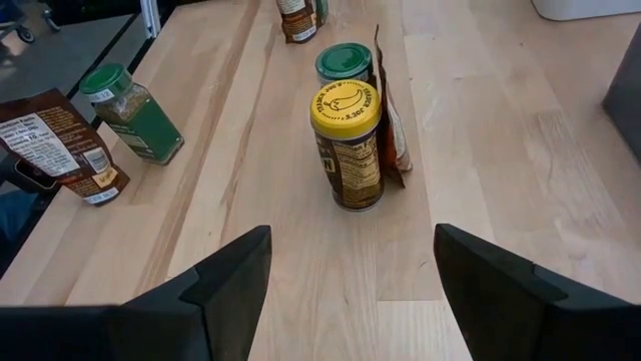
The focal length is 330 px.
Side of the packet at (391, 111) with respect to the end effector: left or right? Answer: right
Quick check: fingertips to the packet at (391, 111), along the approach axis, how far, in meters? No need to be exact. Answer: 0.13 m
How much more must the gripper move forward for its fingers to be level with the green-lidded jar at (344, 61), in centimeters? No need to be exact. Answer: 17 cm
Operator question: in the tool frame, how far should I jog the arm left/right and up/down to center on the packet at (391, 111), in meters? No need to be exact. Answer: 0.04 m to the right / 0.02 m up
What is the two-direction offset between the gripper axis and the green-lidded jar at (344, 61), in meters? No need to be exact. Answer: 0.01 m to the right / 0.05 m up
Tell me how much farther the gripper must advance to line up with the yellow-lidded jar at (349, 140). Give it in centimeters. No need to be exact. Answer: 12 cm
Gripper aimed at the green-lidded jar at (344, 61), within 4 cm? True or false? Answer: false
